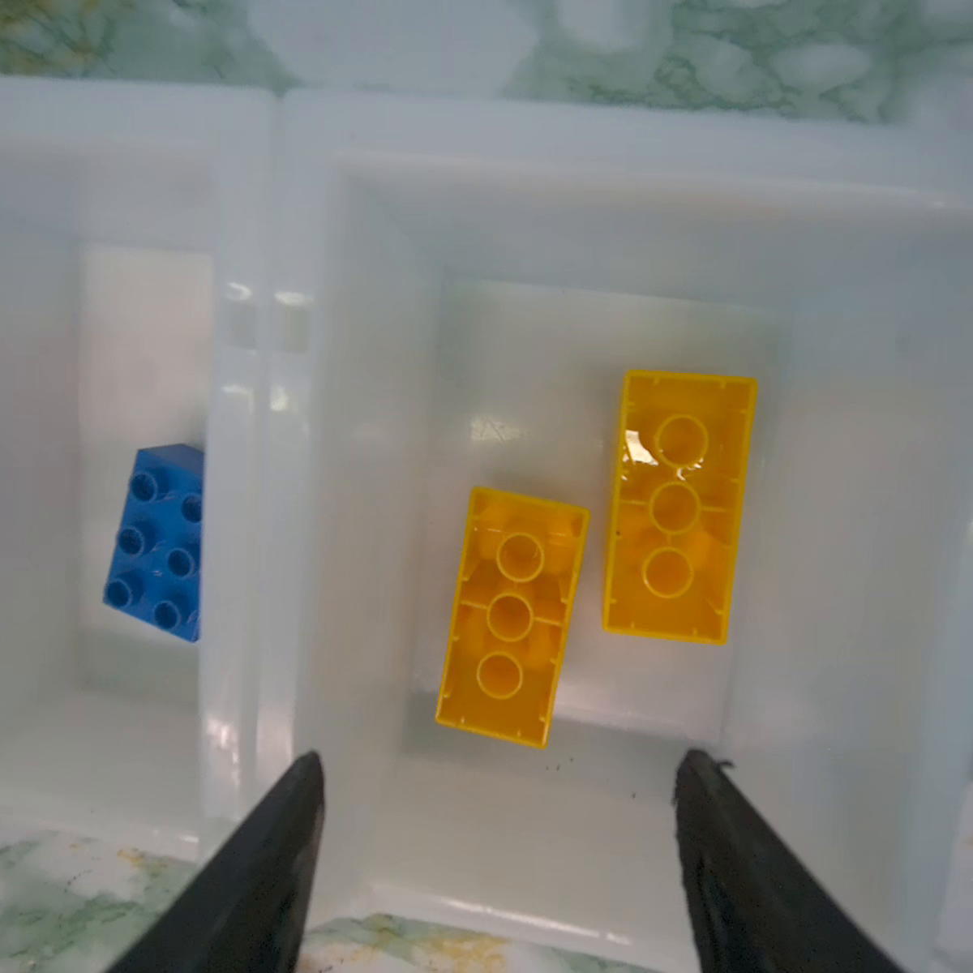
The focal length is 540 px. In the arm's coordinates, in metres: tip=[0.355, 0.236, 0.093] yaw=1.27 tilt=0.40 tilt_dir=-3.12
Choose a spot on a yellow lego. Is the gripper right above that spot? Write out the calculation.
Yellow lego: at (521, 559)
Spot straight below the gripper: (517, 651)
Offset right in the picture ~ 0.001 m
Offset up in the picture ~ 0.024 m
Picture right, in the arm's axes = (cos(yaw), sin(yaw)) = (cos(1.27), sin(1.27)) = (0.296, 0.955)
Picture up, in the arm's axes = (-sin(yaw), cos(yaw)) = (-0.955, 0.296)
Move = offset right * picture right + offset up * picture up = 0.001 * (0.296, 0.955) + 0.024 * (-0.955, 0.296) = (-0.023, 0.008) m
Target = tip + move = (0.355, 0.236) + (-0.023, 0.008) = (0.332, 0.244) m
Length of the move = sqrt((-0.023)**2 + 0.008**2) = 0.024 m
Lined up (within 0.02 m)? 0.024 >= 0.02, so no
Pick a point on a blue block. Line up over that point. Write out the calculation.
Blue block: at (154, 576)
Spot straight below the gripper: (517, 651)
Offset right in the picture ~ -0.109 m
Offset up in the picture ~ 0.017 m
Picture right, in the arm's axes = (cos(yaw), sin(yaw)) = (cos(1.27), sin(1.27)) = (0.296, 0.955)
Picture up, in the arm's axes = (-sin(yaw), cos(yaw)) = (-0.955, 0.296)
Move = offset right * picture right + offset up * picture up = -0.109 * (0.296, 0.955) + 0.017 * (-0.955, 0.296) = (-0.048, -0.099) m
Target = tip + move = (0.355, 0.236) + (-0.048, -0.099) = (0.307, 0.137) m
Length of the move = sqrt((-0.048)**2 + (-0.099)**2) = 0.110 m
Lined up before moving (within 0.02 m)? 0.110 >= 0.02, so no
